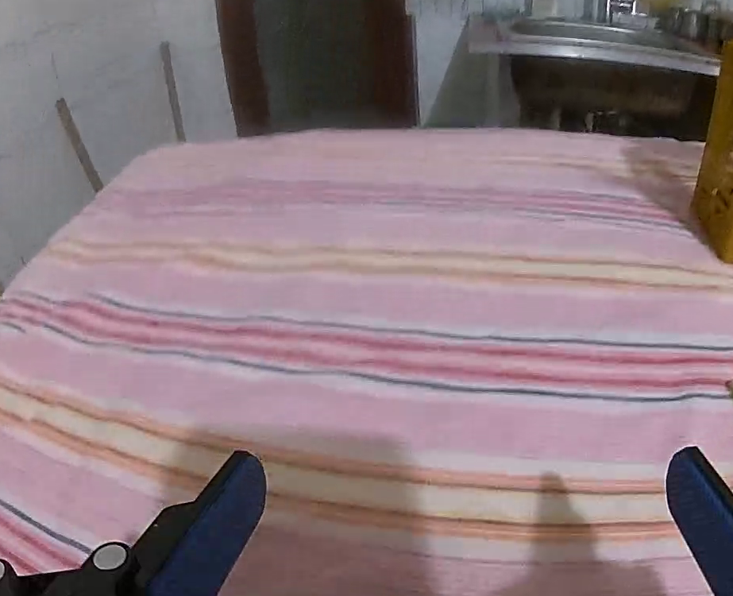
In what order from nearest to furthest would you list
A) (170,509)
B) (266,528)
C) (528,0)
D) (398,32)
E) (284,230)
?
(170,509) → (266,528) → (284,230) → (528,0) → (398,32)

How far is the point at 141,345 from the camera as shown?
242 millimetres

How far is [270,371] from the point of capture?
21.8 centimetres

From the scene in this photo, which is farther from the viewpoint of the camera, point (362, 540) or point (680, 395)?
point (680, 395)

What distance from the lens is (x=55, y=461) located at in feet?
0.615

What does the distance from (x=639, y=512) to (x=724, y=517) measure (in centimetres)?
8.6

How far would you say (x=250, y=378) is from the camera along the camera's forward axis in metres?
0.216

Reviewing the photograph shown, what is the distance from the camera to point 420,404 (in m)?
0.194

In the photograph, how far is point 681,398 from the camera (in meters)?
0.172

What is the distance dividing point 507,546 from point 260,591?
84 millimetres

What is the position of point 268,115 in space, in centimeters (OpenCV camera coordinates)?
(-37.2, -64.7, 166.2)

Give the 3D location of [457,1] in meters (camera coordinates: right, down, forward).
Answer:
(0.231, -0.899, 1.277)

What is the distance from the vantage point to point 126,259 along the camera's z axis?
12.25 inches

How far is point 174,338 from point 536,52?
0.872m

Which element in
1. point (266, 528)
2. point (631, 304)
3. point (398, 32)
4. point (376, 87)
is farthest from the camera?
point (376, 87)

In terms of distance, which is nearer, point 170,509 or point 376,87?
point 170,509

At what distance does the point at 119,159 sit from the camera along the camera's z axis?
138.1cm

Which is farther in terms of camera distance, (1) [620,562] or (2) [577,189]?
(2) [577,189]

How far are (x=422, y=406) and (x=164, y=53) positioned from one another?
1782 mm

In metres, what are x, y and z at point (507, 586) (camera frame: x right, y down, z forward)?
(0.041, 0.091, 0.130)

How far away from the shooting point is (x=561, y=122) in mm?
1028

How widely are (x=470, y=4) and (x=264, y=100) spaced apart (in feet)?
2.523

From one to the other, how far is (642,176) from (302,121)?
1.503 metres
